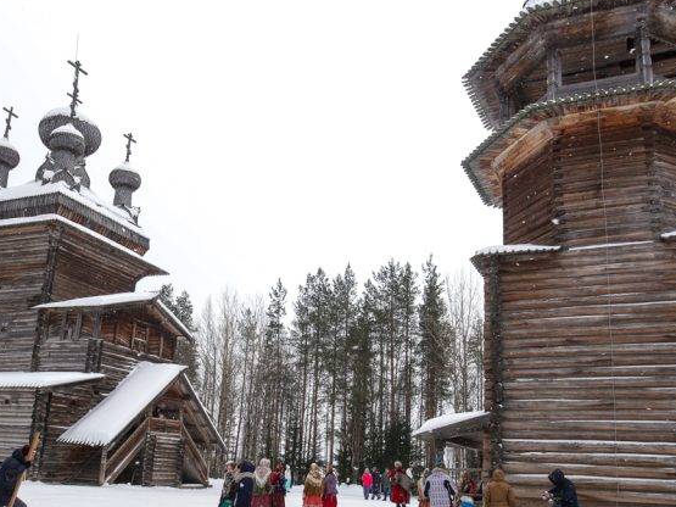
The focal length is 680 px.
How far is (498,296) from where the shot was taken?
50.2ft

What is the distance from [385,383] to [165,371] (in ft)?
73.6

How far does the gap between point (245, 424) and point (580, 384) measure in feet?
137

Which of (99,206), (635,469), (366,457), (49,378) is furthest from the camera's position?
(366,457)

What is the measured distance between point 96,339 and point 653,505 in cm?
1962

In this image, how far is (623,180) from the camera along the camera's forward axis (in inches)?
582

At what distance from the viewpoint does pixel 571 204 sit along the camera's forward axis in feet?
49.8

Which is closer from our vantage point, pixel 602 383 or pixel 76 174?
pixel 602 383

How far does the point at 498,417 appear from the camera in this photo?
14.6 meters

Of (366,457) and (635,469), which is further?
(366,457)

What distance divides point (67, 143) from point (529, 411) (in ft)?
80.5

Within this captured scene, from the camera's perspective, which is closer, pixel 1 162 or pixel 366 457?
pixel 1 162

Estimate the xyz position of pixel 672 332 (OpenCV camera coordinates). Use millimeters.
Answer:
(6719, 1560, 13726)

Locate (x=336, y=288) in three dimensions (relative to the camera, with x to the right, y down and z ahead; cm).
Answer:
(-8, 254, 5109)

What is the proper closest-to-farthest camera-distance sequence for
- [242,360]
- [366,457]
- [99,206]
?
[99,206], [366,457], [242,360]

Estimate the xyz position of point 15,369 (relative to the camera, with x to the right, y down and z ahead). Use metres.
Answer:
(-12.53, 4.48, 26.91)

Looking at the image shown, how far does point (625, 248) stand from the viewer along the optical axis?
14.4m

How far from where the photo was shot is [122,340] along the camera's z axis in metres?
27.2

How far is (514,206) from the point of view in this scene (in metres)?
17.4

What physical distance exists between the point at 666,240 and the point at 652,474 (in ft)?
15.1

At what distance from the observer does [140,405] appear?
23968 mm

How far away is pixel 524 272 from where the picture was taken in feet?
49.8

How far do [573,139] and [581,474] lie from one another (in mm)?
7171
